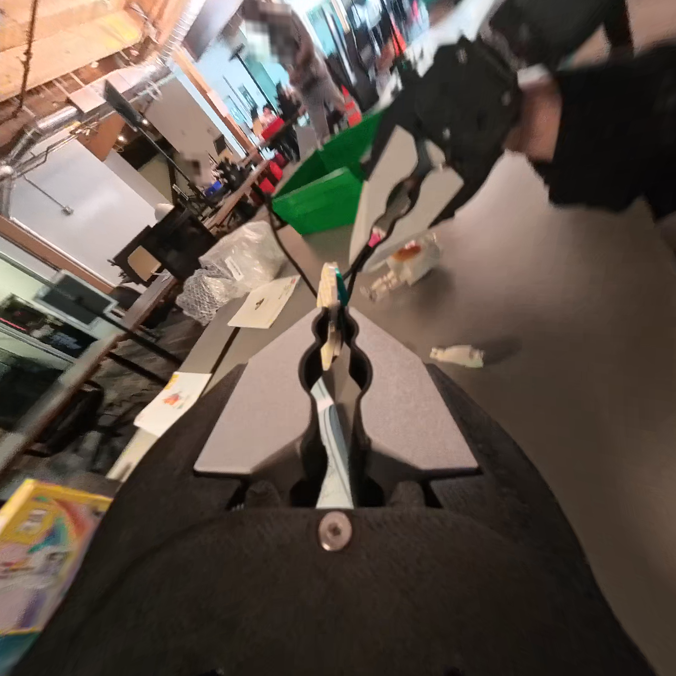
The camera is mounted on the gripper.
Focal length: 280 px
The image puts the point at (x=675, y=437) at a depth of 0.15 m.
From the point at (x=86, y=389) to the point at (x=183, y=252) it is 1.63 m.
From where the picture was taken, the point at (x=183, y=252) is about 2.00 m away.
